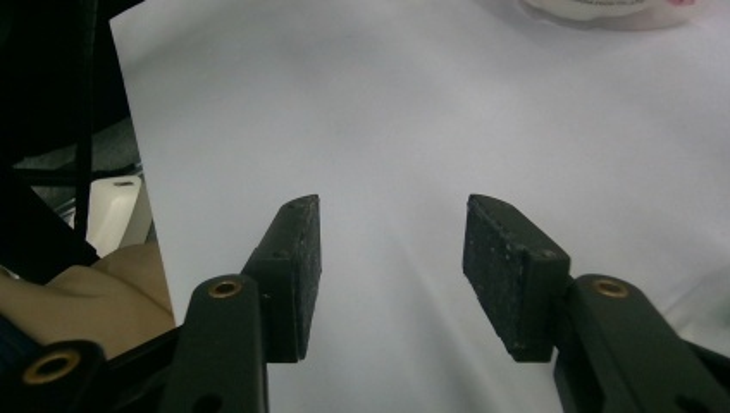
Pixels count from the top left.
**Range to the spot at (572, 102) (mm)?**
About 187 millimeters.

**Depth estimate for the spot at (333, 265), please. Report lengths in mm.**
About 176 millimeters.

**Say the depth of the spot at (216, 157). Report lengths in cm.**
About 23 centimeters.

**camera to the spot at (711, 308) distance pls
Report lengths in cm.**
About 13 centimeters.

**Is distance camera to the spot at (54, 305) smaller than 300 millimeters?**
Yes.

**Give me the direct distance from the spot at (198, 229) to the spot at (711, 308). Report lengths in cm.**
About 23 centimeters.

